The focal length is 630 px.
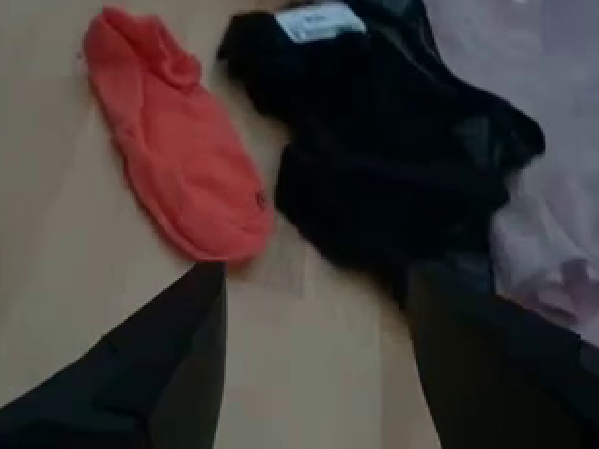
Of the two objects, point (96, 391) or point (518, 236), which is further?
point (518, 236)

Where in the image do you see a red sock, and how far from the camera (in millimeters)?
[172, 137], 317 millimeters

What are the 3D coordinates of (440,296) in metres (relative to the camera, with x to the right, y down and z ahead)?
(0.020, 0.010, 0.093)

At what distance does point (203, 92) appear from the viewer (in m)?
0.349

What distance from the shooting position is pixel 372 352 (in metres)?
0.309

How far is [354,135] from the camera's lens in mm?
348

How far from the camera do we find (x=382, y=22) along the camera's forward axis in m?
0.386

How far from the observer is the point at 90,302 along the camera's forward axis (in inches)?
10.48

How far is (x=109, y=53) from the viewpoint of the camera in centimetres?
32.6

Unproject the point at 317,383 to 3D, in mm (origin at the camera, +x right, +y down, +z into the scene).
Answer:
(8, 71, 289)

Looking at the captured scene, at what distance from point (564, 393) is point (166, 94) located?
0.296 meters

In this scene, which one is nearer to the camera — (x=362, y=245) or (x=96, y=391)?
(x=96, y=391)

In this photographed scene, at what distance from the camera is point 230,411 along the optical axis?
264mm

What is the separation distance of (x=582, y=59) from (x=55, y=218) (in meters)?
0.391

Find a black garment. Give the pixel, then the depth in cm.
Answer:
[386, 137], 34.8 cm

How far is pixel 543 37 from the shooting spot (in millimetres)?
481

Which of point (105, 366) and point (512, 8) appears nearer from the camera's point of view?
point (105, 366)

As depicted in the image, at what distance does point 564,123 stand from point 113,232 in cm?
32.2

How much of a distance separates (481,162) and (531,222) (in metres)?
0.043
